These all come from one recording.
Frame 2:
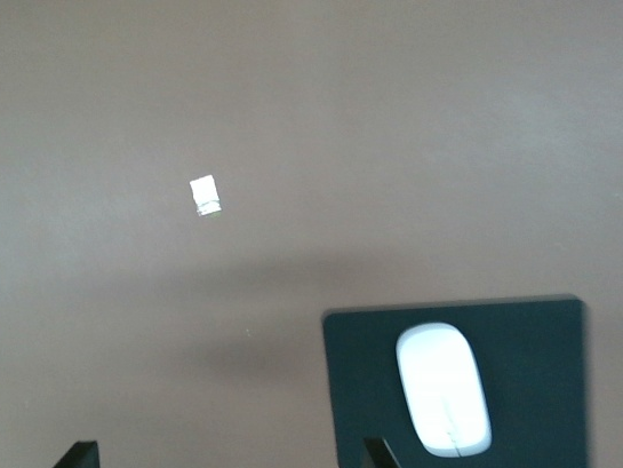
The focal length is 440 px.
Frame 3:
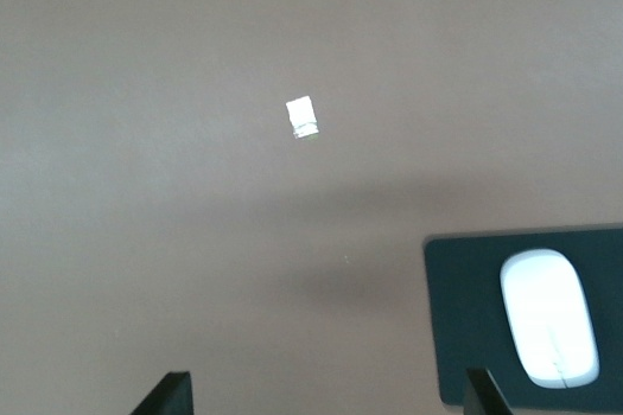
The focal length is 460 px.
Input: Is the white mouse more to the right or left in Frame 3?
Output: right
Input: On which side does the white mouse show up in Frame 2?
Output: right
